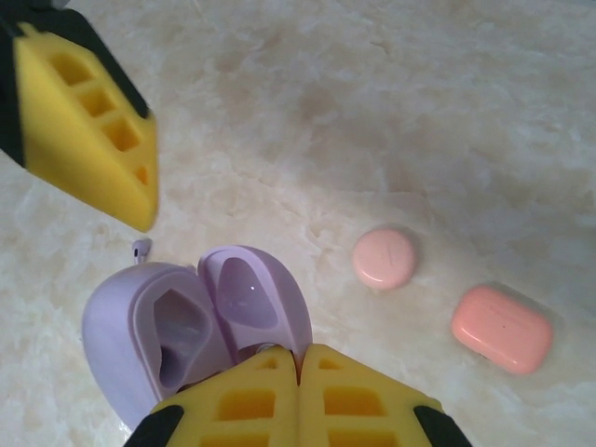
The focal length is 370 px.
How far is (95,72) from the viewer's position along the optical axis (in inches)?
4.59

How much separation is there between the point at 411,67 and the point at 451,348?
27.2 cm

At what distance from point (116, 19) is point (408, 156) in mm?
473

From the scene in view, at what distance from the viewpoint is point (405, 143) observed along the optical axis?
13.29 inches

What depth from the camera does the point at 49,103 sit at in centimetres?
10.8

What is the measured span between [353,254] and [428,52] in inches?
9.21

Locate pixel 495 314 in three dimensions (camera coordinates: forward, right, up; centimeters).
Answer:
(24.7, 13.4, -5.9)

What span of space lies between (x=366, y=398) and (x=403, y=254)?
21.9 cm

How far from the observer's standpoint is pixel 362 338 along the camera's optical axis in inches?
11.05

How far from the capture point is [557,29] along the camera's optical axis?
13.71 inches

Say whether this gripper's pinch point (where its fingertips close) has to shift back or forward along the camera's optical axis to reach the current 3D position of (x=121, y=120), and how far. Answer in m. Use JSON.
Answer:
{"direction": "forward", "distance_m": 0.025}

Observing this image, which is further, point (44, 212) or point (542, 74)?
point (44, 212)

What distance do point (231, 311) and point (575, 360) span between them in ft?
0.872

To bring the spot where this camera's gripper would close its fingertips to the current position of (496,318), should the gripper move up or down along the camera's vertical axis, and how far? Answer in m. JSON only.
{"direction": "down", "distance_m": 0.027}

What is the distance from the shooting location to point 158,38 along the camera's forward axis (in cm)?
48.4

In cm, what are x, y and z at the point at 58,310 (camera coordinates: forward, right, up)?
(35.3, -23.4, -8.1)

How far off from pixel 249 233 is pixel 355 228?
0.097m

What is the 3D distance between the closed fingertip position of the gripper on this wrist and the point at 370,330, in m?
0.201

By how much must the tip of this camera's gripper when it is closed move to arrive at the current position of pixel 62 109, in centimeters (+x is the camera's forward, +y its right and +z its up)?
(1.5, -7.1, 7.1)

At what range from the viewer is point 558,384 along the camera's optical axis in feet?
0.792

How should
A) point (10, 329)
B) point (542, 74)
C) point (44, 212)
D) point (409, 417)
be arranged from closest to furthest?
point (409, 417) → point (542, 74) → point (10, 329) → point (44, 212)

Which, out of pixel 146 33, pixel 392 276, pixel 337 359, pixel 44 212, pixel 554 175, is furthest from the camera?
pixel 146 33

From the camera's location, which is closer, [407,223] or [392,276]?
[392,276]

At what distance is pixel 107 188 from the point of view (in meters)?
0.120

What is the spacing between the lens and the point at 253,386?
2.78 inches

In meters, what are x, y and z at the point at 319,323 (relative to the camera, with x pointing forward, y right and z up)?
(0.292, 0.017, -0.077)

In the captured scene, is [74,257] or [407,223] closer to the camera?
[407,223]
